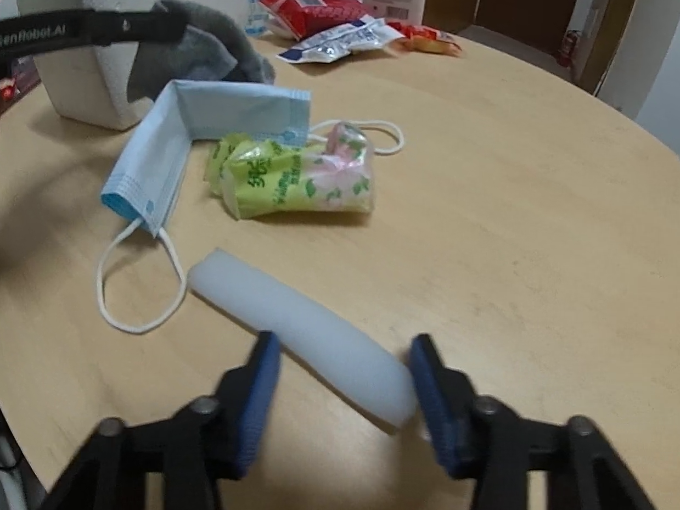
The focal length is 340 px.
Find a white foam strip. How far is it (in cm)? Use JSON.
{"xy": [300, 315], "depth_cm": 12.7}
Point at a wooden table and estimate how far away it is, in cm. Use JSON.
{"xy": [509, 211], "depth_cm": 18.0}
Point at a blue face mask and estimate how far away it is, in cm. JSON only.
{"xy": [212, 123], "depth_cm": 18.4}
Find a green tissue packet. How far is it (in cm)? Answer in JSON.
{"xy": [300, 178], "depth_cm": 15.5}
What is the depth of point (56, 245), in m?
0.151
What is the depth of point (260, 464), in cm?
10.1
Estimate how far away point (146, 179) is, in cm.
14.8
